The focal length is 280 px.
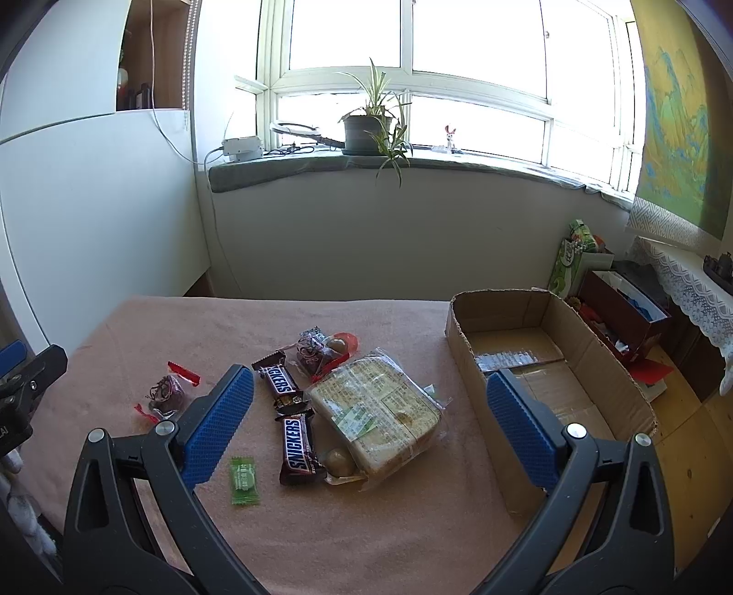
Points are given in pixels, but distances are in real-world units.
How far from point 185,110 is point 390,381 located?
851mm

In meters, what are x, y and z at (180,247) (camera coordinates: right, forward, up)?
(-0.524, 0.659, 0.118)

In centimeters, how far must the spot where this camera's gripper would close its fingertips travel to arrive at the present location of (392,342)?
22.8

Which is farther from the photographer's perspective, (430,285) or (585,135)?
(585,135)

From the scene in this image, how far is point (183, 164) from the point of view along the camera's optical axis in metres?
0.608

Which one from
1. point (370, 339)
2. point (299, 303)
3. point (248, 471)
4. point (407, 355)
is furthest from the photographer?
point (299, 303)

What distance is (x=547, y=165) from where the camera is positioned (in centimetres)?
132.3

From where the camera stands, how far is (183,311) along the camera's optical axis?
39.7cm

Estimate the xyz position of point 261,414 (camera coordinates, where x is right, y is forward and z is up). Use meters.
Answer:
(-0.109, 0.254, -0.127)

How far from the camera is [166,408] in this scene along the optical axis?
0.737 ft

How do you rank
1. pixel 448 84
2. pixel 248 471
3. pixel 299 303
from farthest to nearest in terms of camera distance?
pixel 448 84
pixel 299 303
pixel 248 471

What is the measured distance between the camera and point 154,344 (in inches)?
12.75

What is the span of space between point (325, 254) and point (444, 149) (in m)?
0.881

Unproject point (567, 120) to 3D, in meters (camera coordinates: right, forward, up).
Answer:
(1.208, 1.162, 1.026)

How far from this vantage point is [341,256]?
80.7 cm

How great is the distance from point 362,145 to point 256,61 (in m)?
1.020

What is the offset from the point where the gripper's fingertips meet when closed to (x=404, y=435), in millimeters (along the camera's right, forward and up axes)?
(27, 71, -78)

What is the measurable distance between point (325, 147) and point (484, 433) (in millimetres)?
1141

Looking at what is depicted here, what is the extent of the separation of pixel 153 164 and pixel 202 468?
28.66 inches

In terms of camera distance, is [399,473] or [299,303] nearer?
[399,473]

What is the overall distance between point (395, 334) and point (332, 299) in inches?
21.10

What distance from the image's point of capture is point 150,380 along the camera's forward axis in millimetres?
268

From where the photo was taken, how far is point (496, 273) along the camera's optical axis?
855mm

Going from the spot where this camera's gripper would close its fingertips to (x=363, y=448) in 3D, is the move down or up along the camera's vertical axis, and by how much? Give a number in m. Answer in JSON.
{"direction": "down", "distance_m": 0.088}

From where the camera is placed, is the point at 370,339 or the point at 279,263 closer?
the point at 370,339

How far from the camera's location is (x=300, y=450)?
0.203m

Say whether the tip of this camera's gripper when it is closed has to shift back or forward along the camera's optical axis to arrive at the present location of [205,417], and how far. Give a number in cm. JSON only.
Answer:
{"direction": "back", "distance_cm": 6.0}
